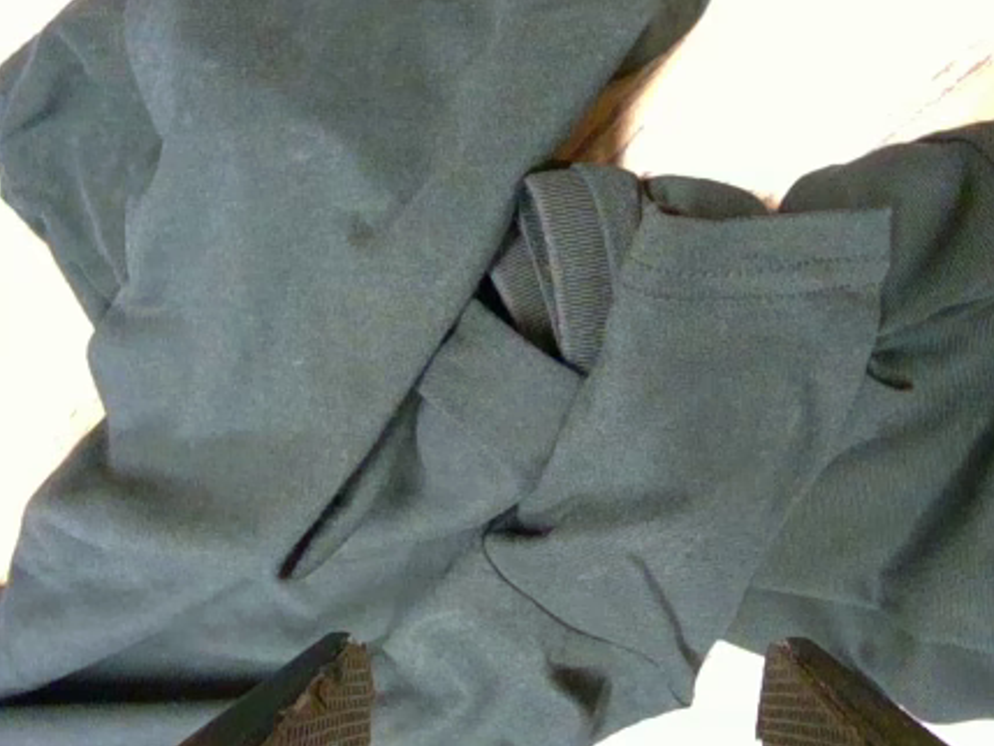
For the fingertips to be even with the ribbed collar seen at <568, 251>, the arm must advance 10.7 cm.
